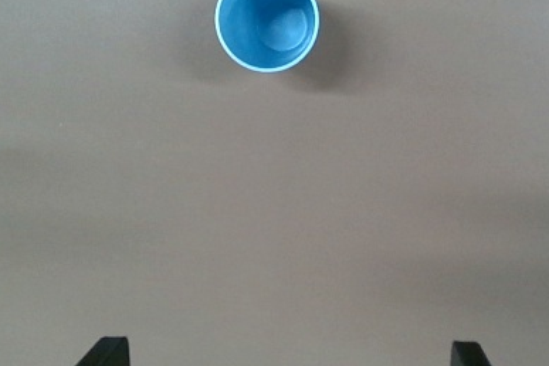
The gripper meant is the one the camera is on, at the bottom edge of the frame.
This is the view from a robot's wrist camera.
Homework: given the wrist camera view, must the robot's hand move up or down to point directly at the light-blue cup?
up

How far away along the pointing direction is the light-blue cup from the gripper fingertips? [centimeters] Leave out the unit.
37.3

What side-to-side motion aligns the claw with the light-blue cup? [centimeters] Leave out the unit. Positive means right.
-4.7

